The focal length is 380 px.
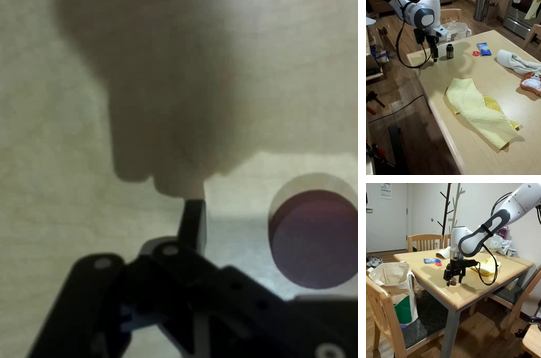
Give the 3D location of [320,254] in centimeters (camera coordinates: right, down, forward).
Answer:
(5.4, 2.9, 14.1)

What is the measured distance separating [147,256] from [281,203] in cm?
6.4

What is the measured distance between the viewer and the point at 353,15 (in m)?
0.133

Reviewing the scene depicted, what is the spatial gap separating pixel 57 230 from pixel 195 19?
0.104m

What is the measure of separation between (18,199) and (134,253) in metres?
0.053

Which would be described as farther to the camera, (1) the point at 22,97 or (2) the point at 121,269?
(1) the point at 22,97

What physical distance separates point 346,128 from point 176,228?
81mm

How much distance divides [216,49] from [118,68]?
3.9 cm

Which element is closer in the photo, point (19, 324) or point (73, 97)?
point (73, 97)

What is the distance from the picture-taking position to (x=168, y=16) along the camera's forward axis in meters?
0.144

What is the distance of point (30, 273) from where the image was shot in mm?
181

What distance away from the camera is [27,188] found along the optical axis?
170 mm

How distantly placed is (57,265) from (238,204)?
3.32 inches

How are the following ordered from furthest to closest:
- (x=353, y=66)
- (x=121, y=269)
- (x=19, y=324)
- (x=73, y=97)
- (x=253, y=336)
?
(x=19, y=324) → (x=73, y=97) → (x=353, y=66) → (x=121, y=269) → (x=253, y=336)

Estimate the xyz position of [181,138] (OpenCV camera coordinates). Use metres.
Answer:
(0.001, -0.016, 0.154)

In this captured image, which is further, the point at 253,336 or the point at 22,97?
the point at 22,97

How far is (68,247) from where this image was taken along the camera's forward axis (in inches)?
6.87

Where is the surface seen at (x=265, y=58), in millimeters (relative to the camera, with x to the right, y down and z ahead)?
(33, -46, 142)

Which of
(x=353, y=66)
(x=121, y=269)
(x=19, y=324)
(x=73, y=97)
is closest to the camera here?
(x=121, y=269)

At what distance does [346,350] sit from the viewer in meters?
0.067

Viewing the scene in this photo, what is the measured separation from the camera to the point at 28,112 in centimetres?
16.1

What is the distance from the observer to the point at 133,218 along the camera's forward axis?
0.547 feet

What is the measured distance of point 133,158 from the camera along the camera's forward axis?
0.524 feet
